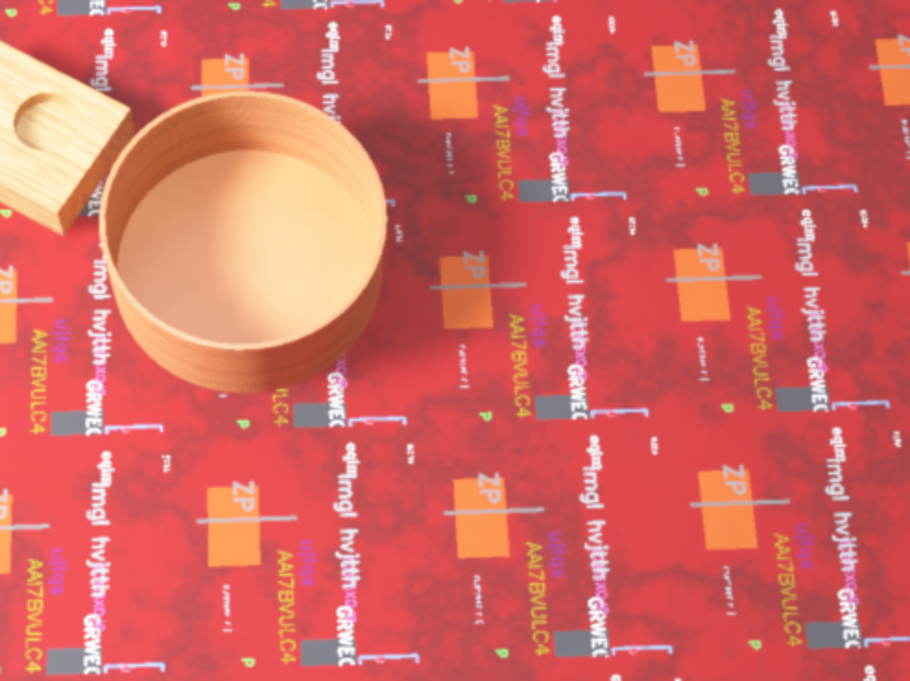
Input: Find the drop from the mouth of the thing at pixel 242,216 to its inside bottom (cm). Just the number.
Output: 6.8
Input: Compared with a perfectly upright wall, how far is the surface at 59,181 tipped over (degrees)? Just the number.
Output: 90
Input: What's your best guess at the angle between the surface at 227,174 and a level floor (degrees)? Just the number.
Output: 0
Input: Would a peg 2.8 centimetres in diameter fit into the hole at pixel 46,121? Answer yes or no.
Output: yes
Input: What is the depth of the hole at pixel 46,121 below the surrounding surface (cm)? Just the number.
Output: 1.2
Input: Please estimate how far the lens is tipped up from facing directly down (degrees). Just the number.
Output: 23
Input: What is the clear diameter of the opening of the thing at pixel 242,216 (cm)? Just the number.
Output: 16.8
